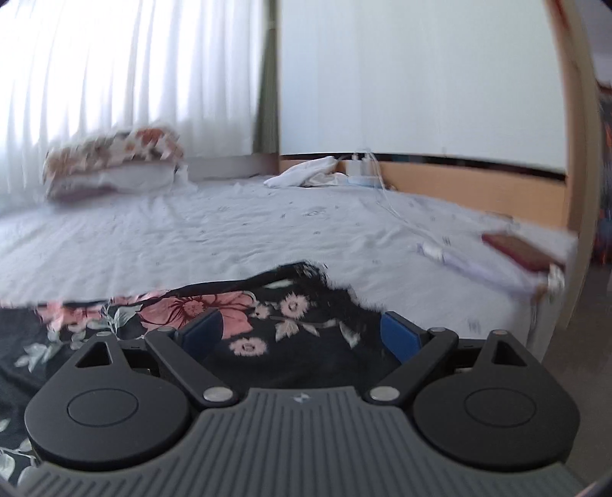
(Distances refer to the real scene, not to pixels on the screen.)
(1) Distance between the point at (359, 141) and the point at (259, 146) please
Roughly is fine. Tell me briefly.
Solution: Just about 36 in.
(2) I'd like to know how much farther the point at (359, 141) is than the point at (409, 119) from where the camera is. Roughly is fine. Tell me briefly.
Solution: 9 in.
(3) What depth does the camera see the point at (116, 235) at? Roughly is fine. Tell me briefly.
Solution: 21 in from the camera.
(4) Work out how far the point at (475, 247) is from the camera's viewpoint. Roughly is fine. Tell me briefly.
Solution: Depth: 15 in.
